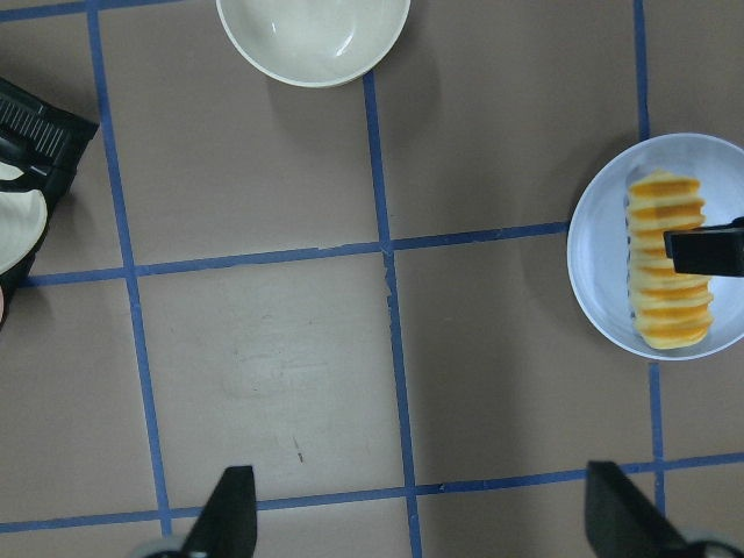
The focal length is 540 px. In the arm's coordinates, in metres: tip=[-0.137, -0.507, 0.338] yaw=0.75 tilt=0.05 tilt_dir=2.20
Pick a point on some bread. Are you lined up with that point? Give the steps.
Bread: pixel (672, 319)
Where the gripper would land: (389, 320)
Error right in the image ~ 0.243 m
Error up in the image ~ 0.002 m
Image right, in the arm's axes = (cos(yaw), sin(yaw)) = (cos(0.75), sin(0.75)) = (0.732, 0.682)
Image up, in the arm's axes = (-sin(yaw), cos(yaw)) = (-0.682, 0.732)
Move = error right * image right + error up * image up = 0.243 * (0.732, 0.682) + 0.002 * (-0.682, 0.732) = (0.177, 0.167) m
Goal = tip + move = (-0.137, -0.507) + (0.177, 0.167) = (0.040, -0.340) m
Distance to move = sqrt(0.177**2 + 0.167**2) = 0.243 m
Lined up (within 0.02 m)? 0.243 >= 0.02, so no
